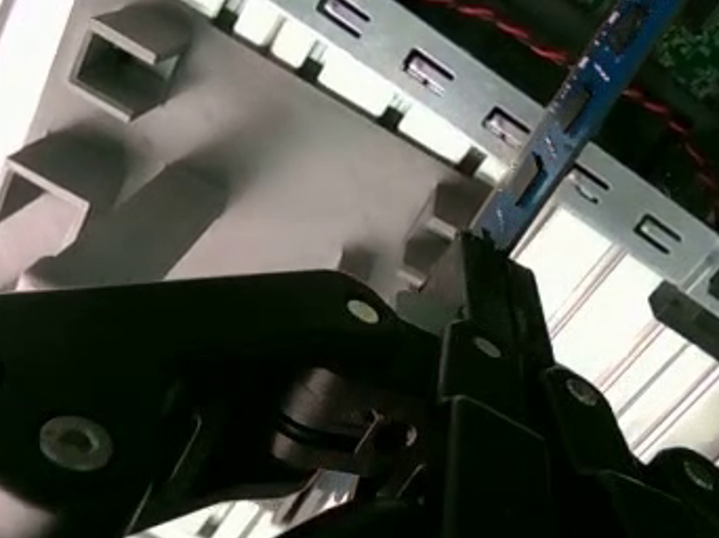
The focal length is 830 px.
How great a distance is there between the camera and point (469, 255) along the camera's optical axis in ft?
0.51

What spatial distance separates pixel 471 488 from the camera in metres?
0.08

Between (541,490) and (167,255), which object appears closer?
(541,490)

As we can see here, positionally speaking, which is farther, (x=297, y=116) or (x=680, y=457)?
(x=297, y=116)

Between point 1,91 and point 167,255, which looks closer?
point 167,255

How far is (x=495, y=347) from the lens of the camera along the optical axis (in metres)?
0.12

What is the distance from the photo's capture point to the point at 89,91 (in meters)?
0.33

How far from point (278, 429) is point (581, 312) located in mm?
303

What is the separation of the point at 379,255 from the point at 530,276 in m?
0.23

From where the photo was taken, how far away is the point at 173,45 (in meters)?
0.34

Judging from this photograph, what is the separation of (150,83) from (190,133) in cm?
2.8

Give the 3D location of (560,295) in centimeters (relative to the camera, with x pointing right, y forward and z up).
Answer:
(9.4, 38.6, -1.2)

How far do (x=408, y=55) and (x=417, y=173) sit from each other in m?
0.18

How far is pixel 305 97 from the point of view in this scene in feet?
1.19

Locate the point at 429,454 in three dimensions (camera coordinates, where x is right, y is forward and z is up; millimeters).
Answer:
(8, 94, -22)

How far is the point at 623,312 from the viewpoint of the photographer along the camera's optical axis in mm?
384

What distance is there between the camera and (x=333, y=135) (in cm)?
36.7
